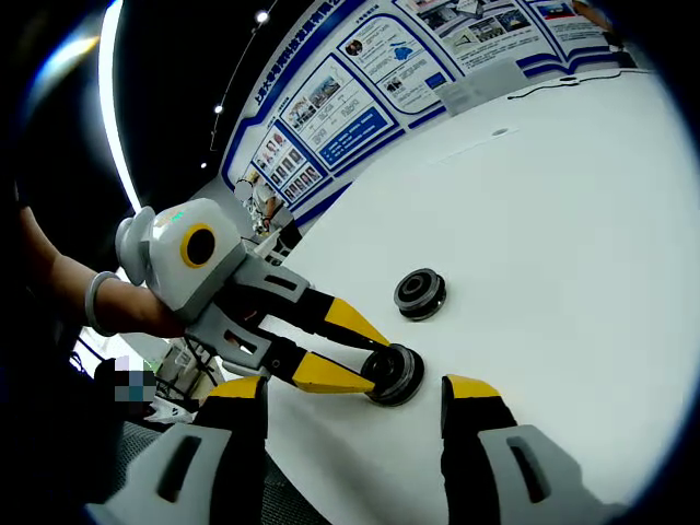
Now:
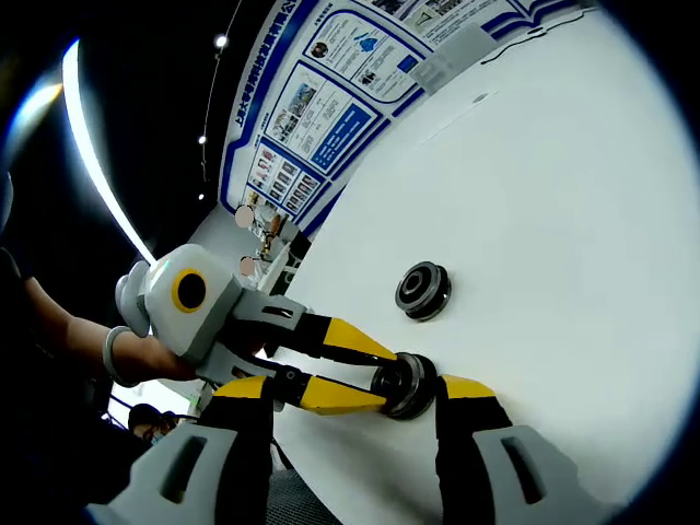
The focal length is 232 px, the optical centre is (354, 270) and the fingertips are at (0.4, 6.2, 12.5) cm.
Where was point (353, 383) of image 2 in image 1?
[346, 364]
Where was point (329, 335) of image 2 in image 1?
[331, 313]
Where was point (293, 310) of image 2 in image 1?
[297, 283]
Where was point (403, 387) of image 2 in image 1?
[394, 375]
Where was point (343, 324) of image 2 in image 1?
[345, 305]
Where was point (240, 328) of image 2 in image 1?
[238, 293]
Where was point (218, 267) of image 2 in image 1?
[229, 228]
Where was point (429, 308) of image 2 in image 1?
[424, 310]
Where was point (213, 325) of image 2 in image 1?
[213, 285]
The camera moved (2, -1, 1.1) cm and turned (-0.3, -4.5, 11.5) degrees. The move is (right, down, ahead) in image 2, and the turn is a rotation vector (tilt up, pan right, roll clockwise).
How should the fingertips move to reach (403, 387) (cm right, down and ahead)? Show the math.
Match in image 1: (394, 375)
Lens distortion: large, but it mostly cancels out here
With the camera's turn undone = (394, 375) rotated by (0.3, 4.5, -11.5) degrees = (433, 364)
Shift in x = 433 − 403 = 30 px
Pixels from centre = 433 − 354 = 79 px
Depth = (focal length × move right − pixels from centre × move ahead) / shift = (232 × 2 − 79 × 1.1) / 30 = (464 − 86.9) / 30 = 377.1 / 30 = 12.6 cm
Right of the camera ≈ 3.0 cm
Down from the camera ≈ 7.1 cm
From the fingertips = (right, down, depth) − fingertips = (3.0, 7.1, 12.6) − (0.4, 6.2, 12.5) = (2.6, 0.9, 0.1) cm
Between the fingers? maybe
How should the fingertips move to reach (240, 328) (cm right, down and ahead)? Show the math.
Match in image 1: (238, 293)
Lens distortion: too large to triangulate
Depth by eye ≈ 16.0 cm
Right of the camera ≈ -8.8 cm
Down from the camera ≈ 4.5 cm
From the fingertips = (right, down, depth) − fingertips = (-8.8, 4.5, 16.0) − (0.4, 6.2, 12.5) = (-9.2, -1.7, 3.5) cm
Between the fingers? no
